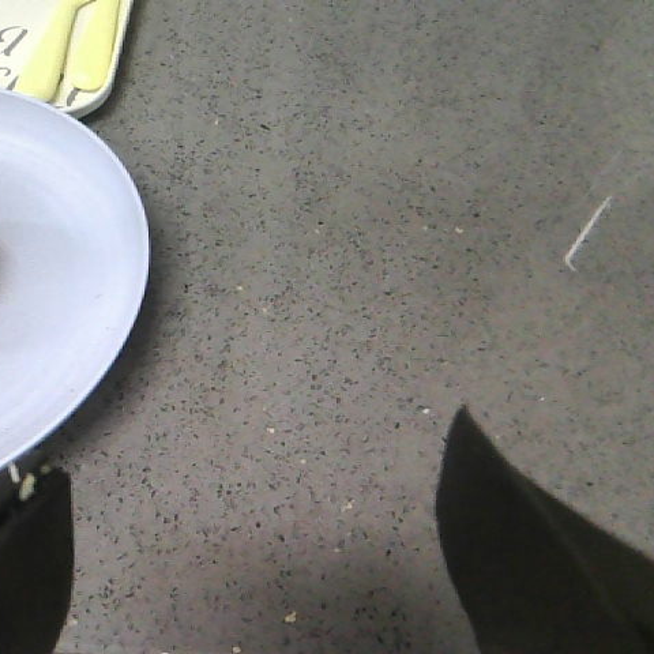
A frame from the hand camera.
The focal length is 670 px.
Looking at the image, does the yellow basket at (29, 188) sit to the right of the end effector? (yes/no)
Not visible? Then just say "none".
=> none
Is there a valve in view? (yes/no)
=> No
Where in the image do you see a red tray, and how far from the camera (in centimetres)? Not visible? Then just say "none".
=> none
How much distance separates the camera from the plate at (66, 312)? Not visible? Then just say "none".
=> Around 31.0 cm
